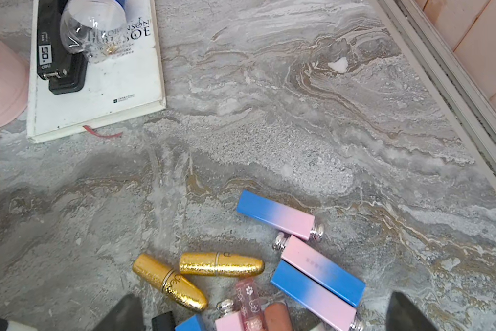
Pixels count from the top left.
Which direction, left or right, would you tug the lipstick at <149, 269> to get it farther from the middle of the image?
left
In the camera image, does the bottle at <94, 34> fail to be on the gripper's left?
no
